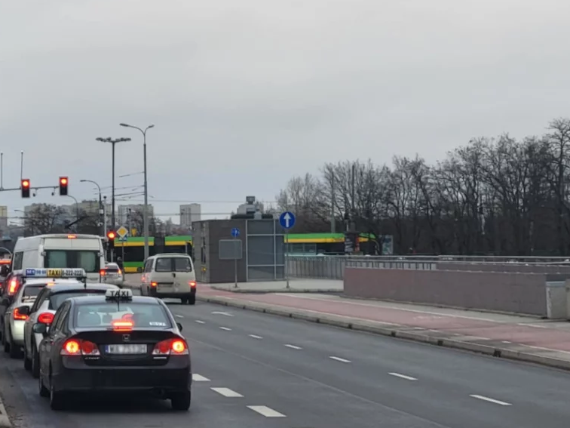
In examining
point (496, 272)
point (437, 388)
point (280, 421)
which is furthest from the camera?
point (496, 272)

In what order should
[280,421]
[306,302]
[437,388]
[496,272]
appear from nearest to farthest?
1. [280,421]
2. [437,388]
3. [496,272]
4. [306,302]

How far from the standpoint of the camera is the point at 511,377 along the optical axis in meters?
19.5

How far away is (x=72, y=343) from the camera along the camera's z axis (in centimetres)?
1418

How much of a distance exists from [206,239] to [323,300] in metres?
20.5

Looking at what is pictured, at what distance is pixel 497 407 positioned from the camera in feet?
50.4

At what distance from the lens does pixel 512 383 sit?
60.7 feet

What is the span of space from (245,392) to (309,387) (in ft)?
3.73

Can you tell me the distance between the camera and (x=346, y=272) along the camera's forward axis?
48.4 meters

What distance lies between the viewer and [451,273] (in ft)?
126

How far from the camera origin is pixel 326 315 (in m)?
35.7

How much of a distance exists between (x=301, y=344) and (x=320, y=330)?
507cm

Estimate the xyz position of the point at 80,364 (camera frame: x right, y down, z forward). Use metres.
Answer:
(-2.55, 1.88, 14.11)

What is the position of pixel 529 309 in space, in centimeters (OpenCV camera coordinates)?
(708, 275, 3331)

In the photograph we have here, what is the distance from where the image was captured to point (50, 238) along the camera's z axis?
3699 cm

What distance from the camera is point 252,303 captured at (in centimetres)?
4366

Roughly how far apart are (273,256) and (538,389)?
48254 mm

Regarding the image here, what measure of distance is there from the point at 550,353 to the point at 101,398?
10.2 metres

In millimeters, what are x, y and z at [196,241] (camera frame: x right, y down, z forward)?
(-5406, 1704, 69281)

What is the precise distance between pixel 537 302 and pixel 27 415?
21.4m

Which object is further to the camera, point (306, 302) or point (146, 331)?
point (306, 302)

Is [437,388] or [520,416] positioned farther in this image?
[437,388]

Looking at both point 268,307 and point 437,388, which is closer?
point 437,388
